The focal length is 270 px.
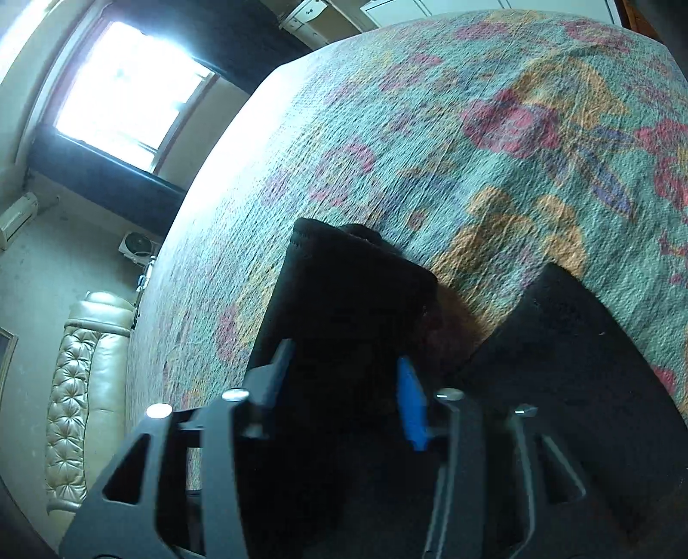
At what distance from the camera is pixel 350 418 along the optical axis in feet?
0.403

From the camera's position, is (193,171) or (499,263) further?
(193,171)

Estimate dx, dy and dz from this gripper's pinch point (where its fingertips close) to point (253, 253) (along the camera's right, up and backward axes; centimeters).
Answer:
(-10.9, 6.9, -15.6)

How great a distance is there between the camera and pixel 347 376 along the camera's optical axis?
118 millimetres

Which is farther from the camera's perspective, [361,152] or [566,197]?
[361,152]

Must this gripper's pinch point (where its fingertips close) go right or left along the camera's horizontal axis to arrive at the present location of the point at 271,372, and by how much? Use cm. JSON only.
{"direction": "left", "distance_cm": 2.8}

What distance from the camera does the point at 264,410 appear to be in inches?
2.68

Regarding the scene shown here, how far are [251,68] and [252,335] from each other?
305.3cm

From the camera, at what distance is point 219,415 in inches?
2.44

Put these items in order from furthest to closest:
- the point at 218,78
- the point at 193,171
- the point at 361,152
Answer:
the point at 193,171
the point at 218,78
the point at 361,152

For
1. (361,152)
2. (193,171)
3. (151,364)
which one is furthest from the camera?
(193,171)

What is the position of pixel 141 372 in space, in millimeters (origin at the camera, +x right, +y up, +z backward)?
(-862, -379, -795)

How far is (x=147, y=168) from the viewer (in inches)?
102.66

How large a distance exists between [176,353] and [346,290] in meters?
0.477

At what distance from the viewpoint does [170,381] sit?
41.4cm

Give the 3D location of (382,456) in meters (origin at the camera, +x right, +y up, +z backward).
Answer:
(0.018, -0.089, -0.112)

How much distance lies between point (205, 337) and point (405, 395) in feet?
1.063

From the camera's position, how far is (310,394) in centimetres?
11.6

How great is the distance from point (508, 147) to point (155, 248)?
3824mm

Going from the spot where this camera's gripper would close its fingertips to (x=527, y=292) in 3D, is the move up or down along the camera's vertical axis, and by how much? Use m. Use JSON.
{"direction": "up", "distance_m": 0.032}

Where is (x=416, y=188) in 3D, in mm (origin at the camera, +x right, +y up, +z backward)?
(44, 60, -157)

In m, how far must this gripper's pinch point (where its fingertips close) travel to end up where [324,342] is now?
0.021

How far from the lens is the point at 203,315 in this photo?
35.5cm

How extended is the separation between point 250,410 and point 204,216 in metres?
0.646

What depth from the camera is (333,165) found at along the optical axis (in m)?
0.233

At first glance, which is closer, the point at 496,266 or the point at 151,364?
the point at 496,266

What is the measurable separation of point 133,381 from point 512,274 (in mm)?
1580
